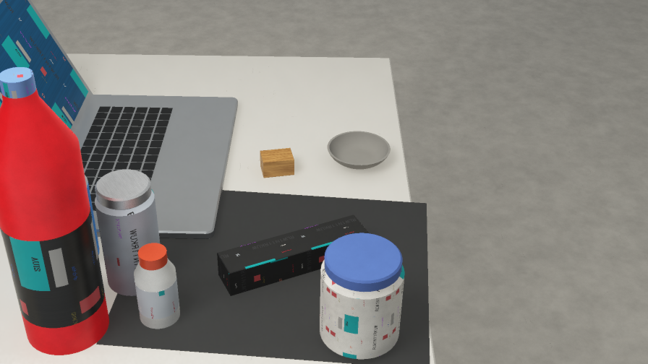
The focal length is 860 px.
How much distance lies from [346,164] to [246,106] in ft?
0.79

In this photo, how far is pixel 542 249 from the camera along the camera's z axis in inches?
93.19

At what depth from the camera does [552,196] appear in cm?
257.5

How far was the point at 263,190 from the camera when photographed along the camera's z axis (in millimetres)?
1170

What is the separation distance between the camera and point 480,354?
6.692ft

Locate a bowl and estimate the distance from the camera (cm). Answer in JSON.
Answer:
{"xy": [359, 149], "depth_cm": 125.0}

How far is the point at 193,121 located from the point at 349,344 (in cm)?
51.8

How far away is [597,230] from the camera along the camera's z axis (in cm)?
244.3

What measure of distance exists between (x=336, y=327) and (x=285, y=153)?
0.36m

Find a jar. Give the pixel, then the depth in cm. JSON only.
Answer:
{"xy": [361, 295], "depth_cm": 86.3}

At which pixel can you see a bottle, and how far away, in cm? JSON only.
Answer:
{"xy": [48, 222], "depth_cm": 81.9}

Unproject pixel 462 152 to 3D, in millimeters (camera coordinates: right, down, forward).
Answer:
(443, -96, 2765)

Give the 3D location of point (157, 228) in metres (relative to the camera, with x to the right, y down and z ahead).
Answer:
(-0.187, 0.052, 0.969)

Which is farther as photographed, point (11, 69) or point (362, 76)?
point (362, 76)

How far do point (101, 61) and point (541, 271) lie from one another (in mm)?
1334

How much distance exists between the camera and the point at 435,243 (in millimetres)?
2379

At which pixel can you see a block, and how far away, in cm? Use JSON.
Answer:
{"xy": [277, 162], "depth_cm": 118.4}

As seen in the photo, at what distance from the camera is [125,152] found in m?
1.22

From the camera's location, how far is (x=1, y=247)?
1.06m

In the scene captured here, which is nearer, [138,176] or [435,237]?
[138,176]

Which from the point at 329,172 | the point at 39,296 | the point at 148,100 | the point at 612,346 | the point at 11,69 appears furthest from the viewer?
the point at 612,346
